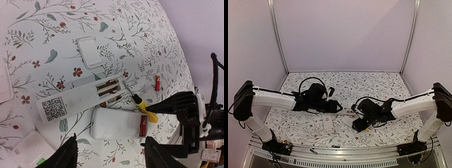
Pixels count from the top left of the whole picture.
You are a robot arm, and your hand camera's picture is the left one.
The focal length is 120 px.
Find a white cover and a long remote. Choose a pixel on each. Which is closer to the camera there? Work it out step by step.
White cover: at (89, 52), depth ≈ 20.7 cm
Long remote: at (70, 101), depth ≈ 15.4 cm
Compare the depths: 15.4 < 20.7
Closer to the camera: long remote
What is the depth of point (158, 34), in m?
0.382
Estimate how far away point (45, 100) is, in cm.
13.5
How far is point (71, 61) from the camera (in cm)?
18.7
